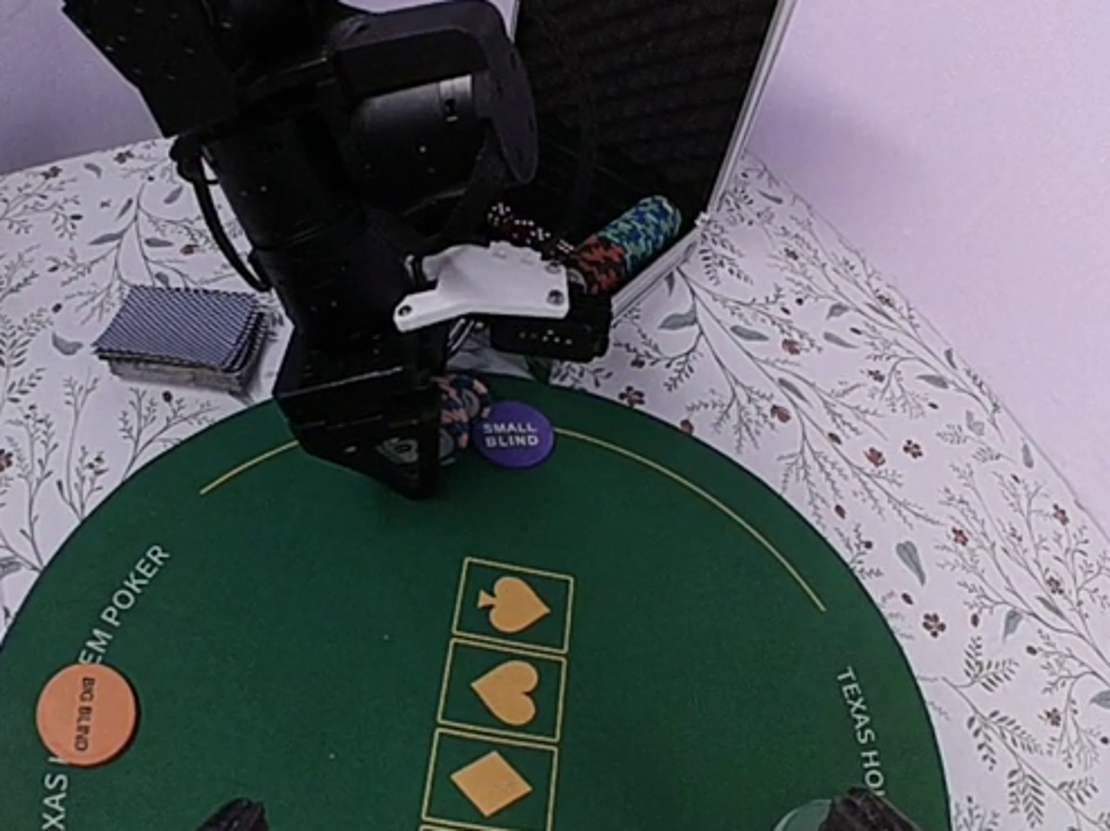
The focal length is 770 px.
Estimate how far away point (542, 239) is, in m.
0.523
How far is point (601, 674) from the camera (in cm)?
35.3
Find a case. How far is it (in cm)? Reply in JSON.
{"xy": [672, 14], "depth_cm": 45.5}
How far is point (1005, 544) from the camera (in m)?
0.462
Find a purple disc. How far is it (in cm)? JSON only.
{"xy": [513, 436], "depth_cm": 42.8}
